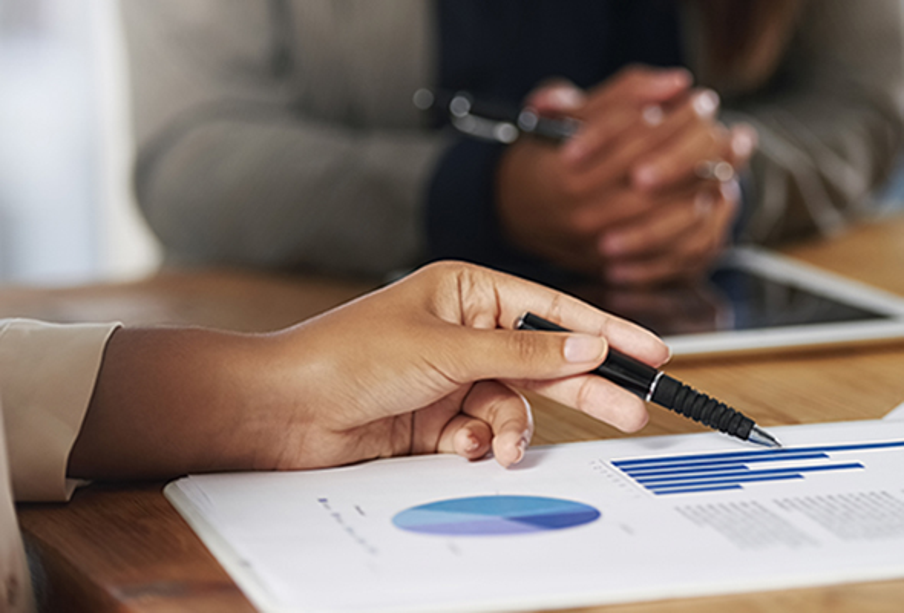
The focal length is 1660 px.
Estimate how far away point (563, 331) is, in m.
0.703
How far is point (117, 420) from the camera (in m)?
0.687
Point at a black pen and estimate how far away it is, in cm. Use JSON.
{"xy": [665, 390], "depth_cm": 70.5}
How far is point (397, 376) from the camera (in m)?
0.680
